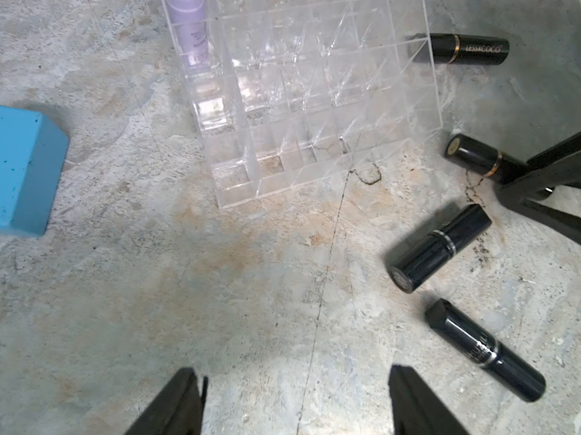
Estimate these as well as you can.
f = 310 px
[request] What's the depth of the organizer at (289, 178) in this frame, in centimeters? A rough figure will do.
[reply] Approx. 21 centimeters.
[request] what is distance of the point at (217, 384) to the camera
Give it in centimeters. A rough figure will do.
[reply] Approx. 17 centimeters.
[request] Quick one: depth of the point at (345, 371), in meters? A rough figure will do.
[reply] Approx. 0.19 meters.
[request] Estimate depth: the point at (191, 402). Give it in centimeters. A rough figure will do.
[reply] Approx. 8 centimeters.
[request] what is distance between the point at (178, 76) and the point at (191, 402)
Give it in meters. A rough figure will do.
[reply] Approx. 0.19 meters.
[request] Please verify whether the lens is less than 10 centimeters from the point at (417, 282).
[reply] No.
